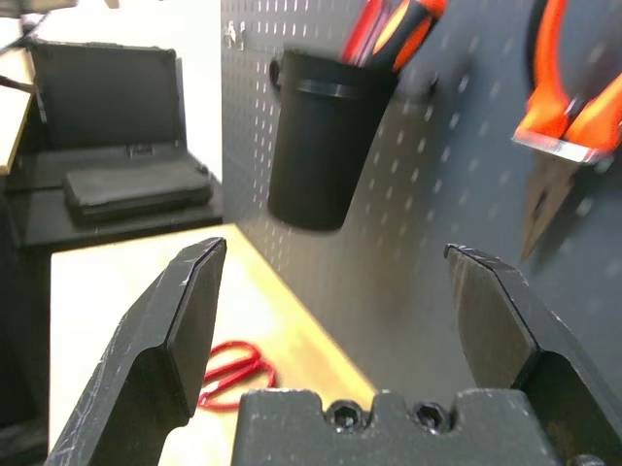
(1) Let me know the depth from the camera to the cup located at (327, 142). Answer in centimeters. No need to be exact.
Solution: 25cm
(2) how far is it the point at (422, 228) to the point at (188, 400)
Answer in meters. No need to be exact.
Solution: 0.26m
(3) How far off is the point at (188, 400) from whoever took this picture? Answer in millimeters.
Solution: 89mm
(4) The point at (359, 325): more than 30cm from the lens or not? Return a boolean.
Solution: True
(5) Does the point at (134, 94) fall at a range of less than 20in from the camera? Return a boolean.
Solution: False
